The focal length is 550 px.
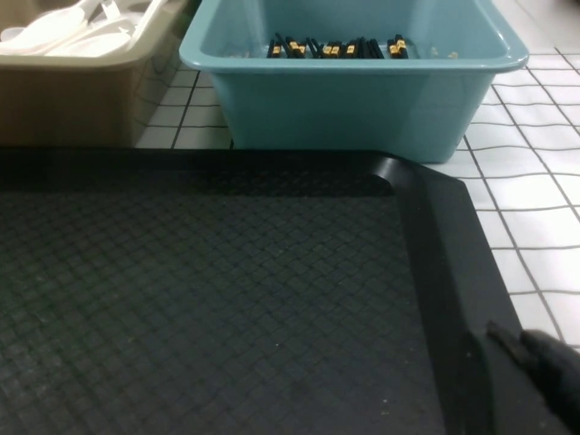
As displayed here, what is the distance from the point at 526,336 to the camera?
0.103 meters

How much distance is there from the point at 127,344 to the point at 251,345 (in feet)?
0.213

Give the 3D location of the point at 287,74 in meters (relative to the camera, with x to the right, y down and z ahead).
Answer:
(-0.001, -0.092, 0.352)

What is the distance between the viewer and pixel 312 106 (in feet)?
1.248

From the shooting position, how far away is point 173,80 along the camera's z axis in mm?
551

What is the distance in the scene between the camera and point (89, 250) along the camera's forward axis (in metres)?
0.348

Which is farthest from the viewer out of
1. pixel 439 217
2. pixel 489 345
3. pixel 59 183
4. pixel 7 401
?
pixel 59 183

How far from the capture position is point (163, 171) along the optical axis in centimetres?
41.1

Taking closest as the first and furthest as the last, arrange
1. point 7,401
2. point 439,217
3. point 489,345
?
point 489,345, point 7,401, point 439,217

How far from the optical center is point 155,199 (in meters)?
0.391

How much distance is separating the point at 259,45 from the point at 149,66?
0.645ft

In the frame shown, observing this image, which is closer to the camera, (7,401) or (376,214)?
(7,401)

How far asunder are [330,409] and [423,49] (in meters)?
0.427

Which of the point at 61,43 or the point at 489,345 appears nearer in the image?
the point at 489,345

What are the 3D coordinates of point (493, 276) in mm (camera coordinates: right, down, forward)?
(108, 31, 287)

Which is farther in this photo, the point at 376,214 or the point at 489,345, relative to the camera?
the point at 376,214

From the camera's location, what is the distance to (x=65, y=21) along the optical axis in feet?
1.697

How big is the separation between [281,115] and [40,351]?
0.702 feet

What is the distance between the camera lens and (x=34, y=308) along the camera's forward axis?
1.020 ft

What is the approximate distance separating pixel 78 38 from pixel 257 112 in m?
0.185

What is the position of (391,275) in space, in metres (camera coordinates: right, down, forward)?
(0.060, 0.035, 0.323)

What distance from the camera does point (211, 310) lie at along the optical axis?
30.6cm

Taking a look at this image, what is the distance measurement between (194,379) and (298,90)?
199mm
